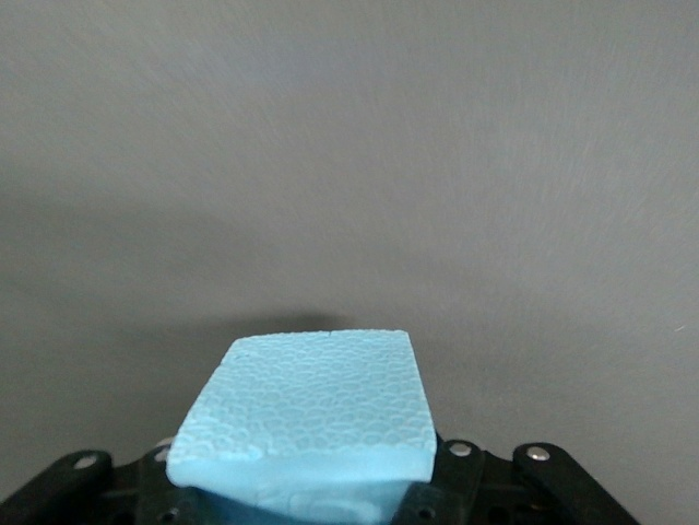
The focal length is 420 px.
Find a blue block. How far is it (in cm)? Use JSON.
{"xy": [309, 427], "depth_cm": 10.0}
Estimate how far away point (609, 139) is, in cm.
17.4
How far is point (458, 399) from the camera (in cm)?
19.1
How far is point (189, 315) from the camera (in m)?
0.18
